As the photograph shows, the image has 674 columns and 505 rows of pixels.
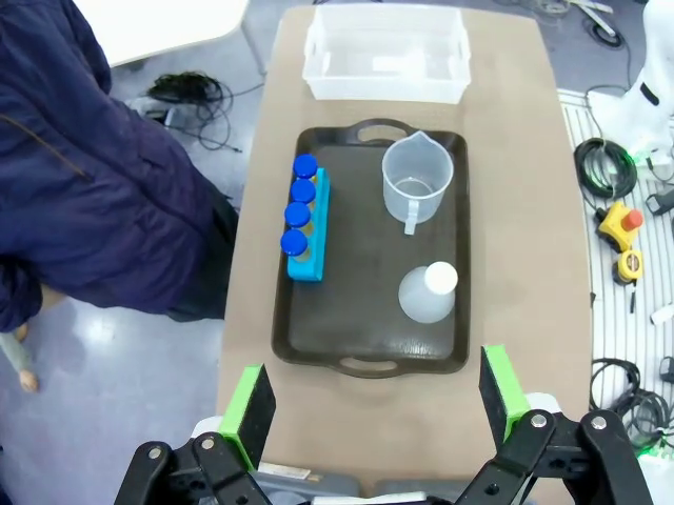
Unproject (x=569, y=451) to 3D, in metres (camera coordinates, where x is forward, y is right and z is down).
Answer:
(0.079, 0.060, 0.051)

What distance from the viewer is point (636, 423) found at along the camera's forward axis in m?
0.558

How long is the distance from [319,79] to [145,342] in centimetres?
142.7

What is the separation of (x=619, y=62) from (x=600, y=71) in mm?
215

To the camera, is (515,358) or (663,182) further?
(663,182)

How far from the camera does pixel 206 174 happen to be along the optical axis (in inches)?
67.97

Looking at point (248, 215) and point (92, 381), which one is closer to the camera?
point (248, 215)

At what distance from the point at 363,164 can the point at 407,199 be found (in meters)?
0.165

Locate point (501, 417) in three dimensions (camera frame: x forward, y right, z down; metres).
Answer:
(0.102, 0.049, 0.048)

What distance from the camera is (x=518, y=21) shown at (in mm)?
693

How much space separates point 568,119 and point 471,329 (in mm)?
597

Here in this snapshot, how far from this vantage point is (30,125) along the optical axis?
0.324 metres

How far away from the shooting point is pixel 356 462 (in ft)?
1.697

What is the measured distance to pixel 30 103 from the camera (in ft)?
1.039

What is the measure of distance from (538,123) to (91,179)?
29.42 inches

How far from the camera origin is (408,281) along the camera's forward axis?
0.527 meters

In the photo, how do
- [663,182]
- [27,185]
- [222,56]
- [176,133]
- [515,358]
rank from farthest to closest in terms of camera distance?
[222,56] → [176,133] → [663,182] → [515,358] → [27,185]

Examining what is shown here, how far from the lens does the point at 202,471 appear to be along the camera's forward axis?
84 millimetres

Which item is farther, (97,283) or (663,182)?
(663,182)

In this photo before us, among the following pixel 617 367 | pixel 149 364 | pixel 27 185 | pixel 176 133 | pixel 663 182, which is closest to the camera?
pixel 27 185

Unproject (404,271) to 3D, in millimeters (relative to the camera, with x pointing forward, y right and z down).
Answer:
(579, 100, 21)

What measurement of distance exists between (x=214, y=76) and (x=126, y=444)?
6.394ft

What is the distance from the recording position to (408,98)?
65.3 cm
